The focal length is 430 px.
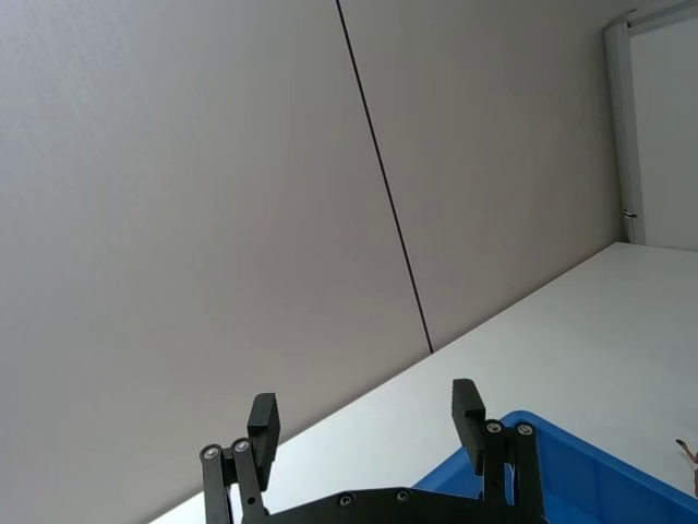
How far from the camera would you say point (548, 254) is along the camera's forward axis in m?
0.691

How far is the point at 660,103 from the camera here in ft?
2.009

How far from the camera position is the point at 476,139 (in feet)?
1.937

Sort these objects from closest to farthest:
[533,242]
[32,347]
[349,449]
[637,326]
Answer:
[32,347] < [349,449] < [637,326] < [533,242]

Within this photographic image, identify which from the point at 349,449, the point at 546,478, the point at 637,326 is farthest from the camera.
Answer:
the point at 637,326

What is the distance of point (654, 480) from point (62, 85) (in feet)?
1.805

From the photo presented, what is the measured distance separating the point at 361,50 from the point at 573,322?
0.443 m

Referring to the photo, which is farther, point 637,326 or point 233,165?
point 637,326

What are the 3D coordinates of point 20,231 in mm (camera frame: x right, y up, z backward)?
(-298, 21, -383)

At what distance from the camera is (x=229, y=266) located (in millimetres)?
473

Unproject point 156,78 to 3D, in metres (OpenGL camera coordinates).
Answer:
(-0.188, 0.172, -0.412)

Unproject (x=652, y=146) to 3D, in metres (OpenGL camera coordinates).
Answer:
(0.456, 0.164, -0.643)

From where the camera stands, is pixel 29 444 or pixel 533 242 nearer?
pixel 29 444

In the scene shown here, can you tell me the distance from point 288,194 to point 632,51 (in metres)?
0.545

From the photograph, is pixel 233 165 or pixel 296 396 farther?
pixel 296 396

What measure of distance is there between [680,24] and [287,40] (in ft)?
1.681

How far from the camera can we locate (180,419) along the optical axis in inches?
18.62

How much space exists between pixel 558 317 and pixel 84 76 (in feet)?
2.049

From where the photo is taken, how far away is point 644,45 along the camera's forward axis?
60.1 centimetres

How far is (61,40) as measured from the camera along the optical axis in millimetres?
376

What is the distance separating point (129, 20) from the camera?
39.5 centimetres

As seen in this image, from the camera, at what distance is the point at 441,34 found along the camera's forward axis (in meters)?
0.538

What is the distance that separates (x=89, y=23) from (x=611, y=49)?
68.7 centimetres
